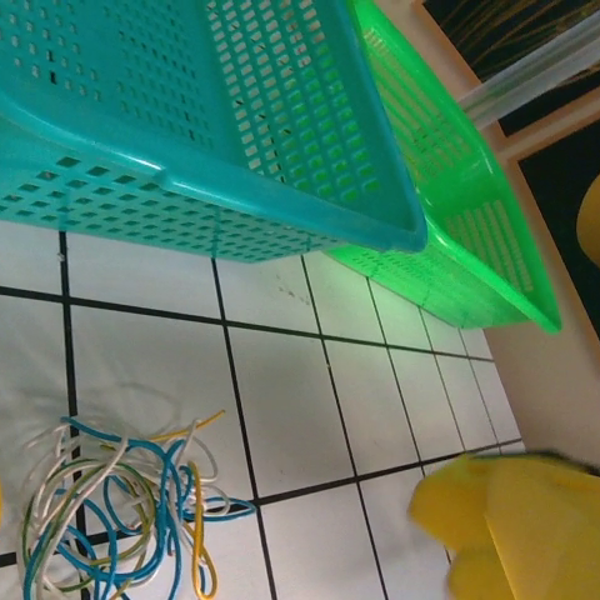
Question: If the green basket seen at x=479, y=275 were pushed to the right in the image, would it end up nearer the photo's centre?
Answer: no

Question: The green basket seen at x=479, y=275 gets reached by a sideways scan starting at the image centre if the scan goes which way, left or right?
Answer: right

